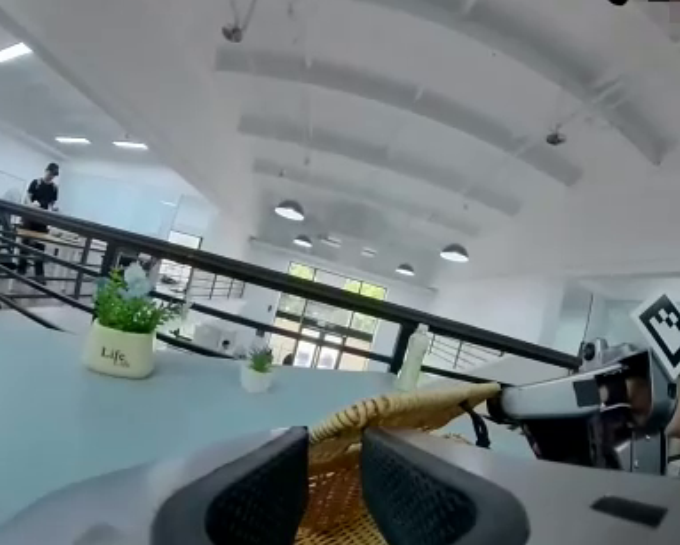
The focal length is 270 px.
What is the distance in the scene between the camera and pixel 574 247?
3.28 metres

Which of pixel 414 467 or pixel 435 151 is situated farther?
pixel 435 151

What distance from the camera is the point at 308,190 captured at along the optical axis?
611.0 cm

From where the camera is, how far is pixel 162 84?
2.39 meters

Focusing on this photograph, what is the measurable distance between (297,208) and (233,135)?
1.87m

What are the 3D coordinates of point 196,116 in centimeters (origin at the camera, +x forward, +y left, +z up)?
(323.2, 197.1, 221.0)

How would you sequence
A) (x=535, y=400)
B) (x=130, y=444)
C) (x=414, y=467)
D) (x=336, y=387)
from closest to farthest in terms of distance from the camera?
(x=414, y=467) → (x=535, y=400) → (x=130, y=444) → (x=336, y=387)

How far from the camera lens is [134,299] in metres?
0.36

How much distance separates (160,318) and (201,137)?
4158mm

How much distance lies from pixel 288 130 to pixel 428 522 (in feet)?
16.43

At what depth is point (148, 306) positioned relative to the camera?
15.56 inches

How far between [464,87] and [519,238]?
308.3 cm

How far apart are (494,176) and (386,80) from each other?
2319 mm

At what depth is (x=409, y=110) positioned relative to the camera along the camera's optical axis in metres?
3.25

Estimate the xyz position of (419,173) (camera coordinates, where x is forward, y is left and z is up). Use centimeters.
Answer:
(453.6, -139.6, 175.5)

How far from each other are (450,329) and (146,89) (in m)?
3.53

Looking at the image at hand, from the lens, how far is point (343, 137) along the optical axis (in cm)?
424.9

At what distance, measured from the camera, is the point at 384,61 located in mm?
2730

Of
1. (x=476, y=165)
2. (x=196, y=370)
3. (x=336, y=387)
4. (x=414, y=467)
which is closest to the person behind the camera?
(x=414, y=467)

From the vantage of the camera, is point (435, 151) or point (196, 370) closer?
point (196, 370)

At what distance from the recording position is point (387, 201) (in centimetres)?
573.6

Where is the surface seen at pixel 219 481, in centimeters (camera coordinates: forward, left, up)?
(5.8, 3.4, -5.8)

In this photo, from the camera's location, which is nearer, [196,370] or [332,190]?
[196,370]
